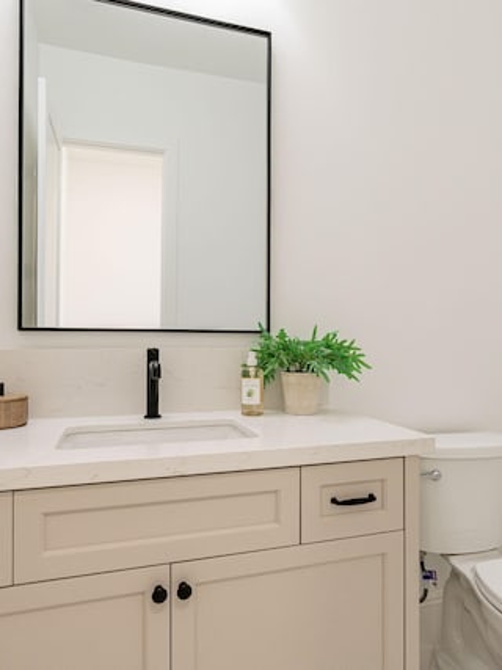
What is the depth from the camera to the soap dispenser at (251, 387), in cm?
150.4
